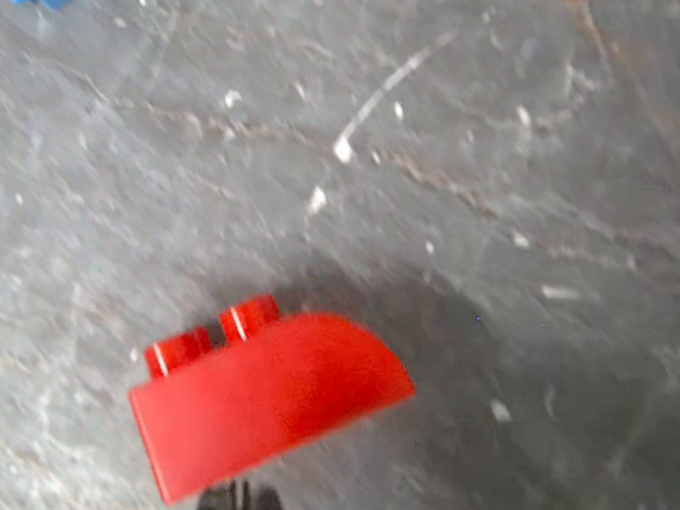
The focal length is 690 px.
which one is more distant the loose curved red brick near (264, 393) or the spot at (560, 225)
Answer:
the spot at (560, 225)
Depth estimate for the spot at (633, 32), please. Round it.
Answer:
16 cm
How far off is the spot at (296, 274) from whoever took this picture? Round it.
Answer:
16 cm
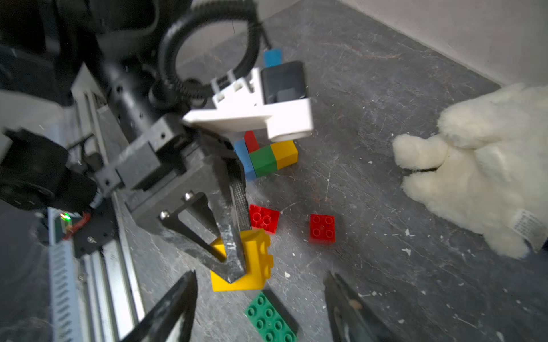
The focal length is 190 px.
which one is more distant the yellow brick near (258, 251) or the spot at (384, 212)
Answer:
the spot at (384, 212)
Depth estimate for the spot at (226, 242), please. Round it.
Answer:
13 cm
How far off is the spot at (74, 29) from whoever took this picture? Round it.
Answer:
13 cm
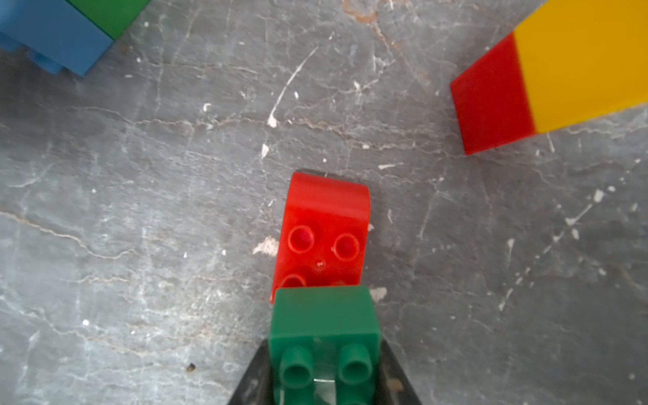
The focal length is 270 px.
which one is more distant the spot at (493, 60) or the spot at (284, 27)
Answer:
the spot at (284, 27)
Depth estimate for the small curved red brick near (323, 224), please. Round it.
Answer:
10 cm
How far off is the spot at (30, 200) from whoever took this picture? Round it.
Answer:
11 cm
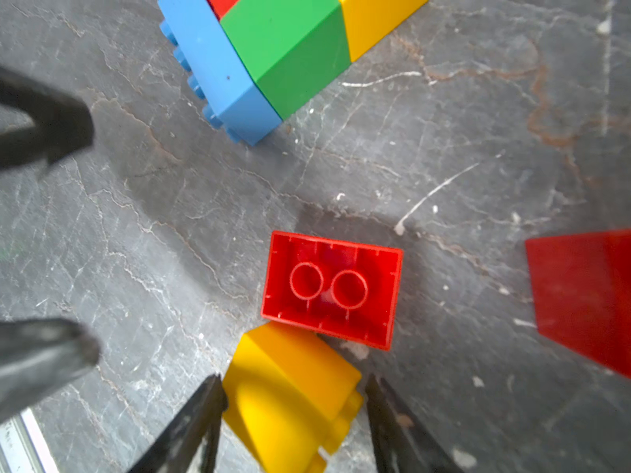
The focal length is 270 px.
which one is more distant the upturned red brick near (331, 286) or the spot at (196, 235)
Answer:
the spot at (196, 235)
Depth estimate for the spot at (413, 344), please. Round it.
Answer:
11 cm
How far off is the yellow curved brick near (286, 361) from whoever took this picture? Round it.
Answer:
9 cm
